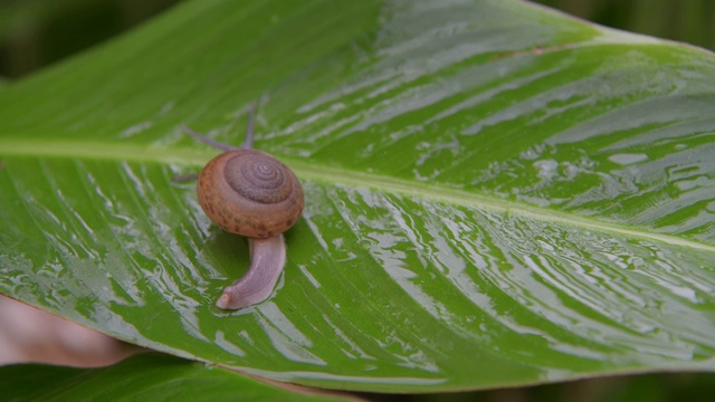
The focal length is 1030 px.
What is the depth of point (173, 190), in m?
0.22
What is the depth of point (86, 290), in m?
0.19
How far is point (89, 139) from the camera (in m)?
0.23
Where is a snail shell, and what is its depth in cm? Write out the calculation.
Location: (250, 193)
Edge pixels: (199, 176), (302, 211)
Span in pixels = √((302 - 199)² + (211 - 176)²) = 109 px
Actual span ≈ 2.1 cm
Distance = focal length × actual span / span in pixels = 1030 × 2.1 / 109 = 19.8 cm
